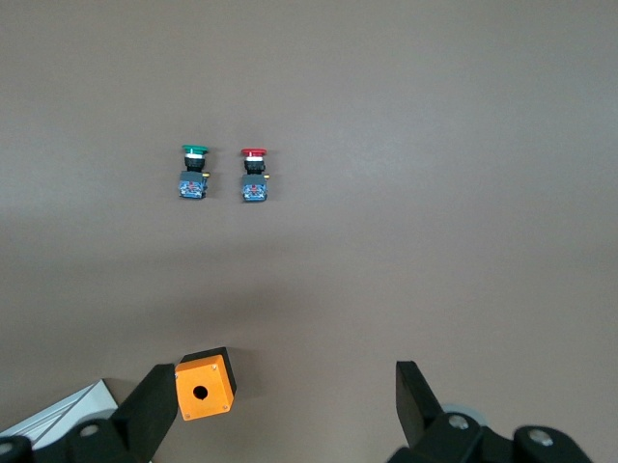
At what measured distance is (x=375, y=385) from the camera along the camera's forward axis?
626 mm

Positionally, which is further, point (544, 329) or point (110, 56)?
point (544, 329)

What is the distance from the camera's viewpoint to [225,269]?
599 mm

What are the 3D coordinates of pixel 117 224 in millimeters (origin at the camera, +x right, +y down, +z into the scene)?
(-306, -14, 587)

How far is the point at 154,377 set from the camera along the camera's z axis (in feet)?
0.444

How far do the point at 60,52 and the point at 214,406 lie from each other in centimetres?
58.0

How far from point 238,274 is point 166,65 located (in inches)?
13.33

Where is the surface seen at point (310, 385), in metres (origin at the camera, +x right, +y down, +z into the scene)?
(-0.001, 0.255, 0.624)

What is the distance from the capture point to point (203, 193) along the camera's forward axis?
566 millimetres

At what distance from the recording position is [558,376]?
63.0 cm

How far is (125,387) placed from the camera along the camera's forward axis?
61.5 cm

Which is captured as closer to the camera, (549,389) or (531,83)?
(531,83)

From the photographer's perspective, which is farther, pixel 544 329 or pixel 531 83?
pixel 544 329

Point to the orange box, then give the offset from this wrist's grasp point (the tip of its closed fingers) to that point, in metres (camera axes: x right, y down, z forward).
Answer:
(203, 387), offset (-0.152, 0.173, 0.397)

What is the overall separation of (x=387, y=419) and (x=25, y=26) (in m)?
0.838

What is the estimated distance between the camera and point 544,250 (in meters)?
0.604

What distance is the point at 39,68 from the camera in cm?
55.7

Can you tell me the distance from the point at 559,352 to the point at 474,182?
32.6cm
